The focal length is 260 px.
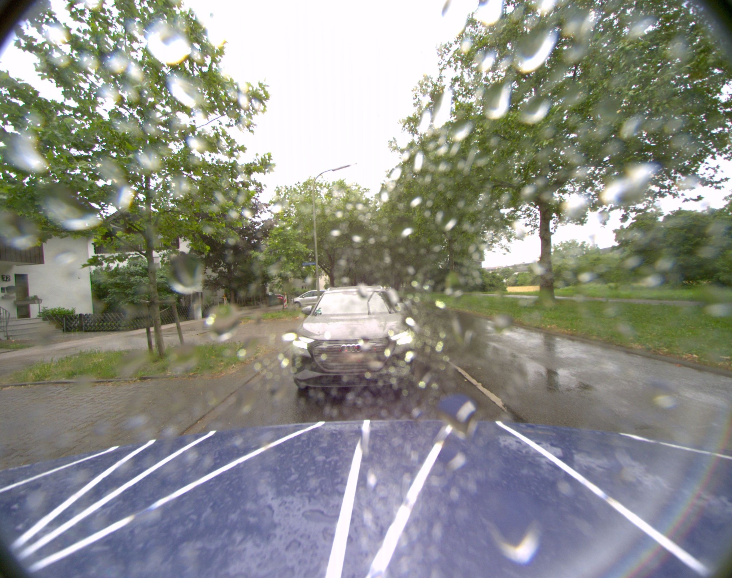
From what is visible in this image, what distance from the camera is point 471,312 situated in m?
14.1

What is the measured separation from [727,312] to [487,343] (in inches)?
305

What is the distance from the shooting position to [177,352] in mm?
6741

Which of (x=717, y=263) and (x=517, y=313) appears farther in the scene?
(x=717, y=263)

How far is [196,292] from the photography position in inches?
948

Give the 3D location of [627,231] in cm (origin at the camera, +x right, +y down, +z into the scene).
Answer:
(2429, -561, 2399)

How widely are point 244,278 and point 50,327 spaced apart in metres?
12.7

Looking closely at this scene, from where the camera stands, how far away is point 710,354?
15.8 ft

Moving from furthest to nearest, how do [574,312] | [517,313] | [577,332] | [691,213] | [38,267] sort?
[691,213] > [38,267] > [517,313] > [574,312] > [577,332]

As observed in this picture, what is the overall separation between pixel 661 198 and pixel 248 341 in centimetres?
1476

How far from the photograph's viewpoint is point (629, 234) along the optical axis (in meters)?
25.5

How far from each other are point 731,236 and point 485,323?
72.3ft

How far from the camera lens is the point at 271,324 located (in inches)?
542

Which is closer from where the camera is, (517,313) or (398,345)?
(398,345)

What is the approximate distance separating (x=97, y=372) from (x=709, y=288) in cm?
3297

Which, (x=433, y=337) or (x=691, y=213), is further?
(x=691, y=213)

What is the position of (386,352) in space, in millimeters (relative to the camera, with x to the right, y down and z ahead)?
(251, 822, 3464)

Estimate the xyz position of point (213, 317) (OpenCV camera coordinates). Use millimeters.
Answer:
(-11131, 1835, 18590)

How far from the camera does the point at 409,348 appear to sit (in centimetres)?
366

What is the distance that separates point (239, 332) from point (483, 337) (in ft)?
32.2

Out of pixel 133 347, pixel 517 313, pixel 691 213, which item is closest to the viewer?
pixel 133 347

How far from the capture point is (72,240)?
5747 mm

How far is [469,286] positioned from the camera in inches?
1994
